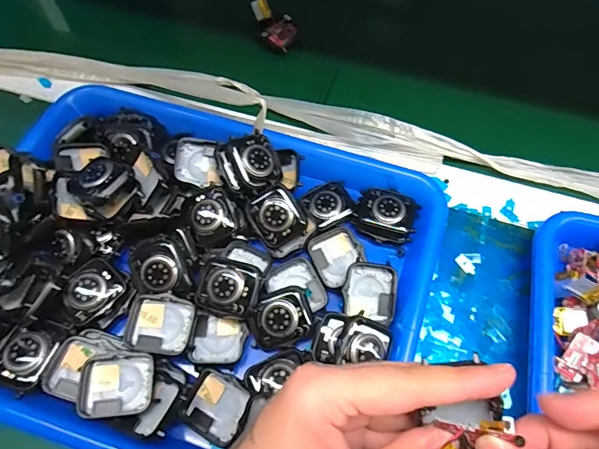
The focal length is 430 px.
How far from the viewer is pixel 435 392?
17.0 centimetres

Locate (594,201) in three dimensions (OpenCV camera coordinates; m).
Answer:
(0.252, -0.020, 0.346)

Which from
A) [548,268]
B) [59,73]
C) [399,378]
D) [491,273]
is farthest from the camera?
[59,73]

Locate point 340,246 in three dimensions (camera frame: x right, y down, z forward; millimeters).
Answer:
(33, 17, 332)

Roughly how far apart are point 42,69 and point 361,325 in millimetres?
381

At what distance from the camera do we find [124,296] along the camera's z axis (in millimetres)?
309

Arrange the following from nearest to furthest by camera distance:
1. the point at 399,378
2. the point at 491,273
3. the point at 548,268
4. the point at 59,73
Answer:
1. the point at 399,378
2. the point at 548,268
3. the point at 491,273
4. the point at 59,73

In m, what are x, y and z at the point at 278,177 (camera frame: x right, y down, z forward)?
(-0.015, -0.037, 0.337)

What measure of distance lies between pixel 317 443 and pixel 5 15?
4.242ft

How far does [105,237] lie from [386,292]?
20.9 cm

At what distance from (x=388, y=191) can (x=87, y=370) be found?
0.242 metres

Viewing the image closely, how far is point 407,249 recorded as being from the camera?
0.327 m

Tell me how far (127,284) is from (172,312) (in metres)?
0.039

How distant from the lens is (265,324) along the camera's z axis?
0.295m

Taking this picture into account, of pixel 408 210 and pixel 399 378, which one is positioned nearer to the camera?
pixel 399 378

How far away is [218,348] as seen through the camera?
302mm

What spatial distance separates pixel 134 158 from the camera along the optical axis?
1.084ft

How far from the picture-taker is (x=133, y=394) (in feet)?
0.915

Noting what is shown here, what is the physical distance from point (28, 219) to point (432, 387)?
0.946 ft

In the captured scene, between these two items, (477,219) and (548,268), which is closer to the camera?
(548,268)

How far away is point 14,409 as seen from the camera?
0.275 m

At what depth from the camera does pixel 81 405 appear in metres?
0.269

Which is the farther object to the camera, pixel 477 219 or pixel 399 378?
pixel 477 219
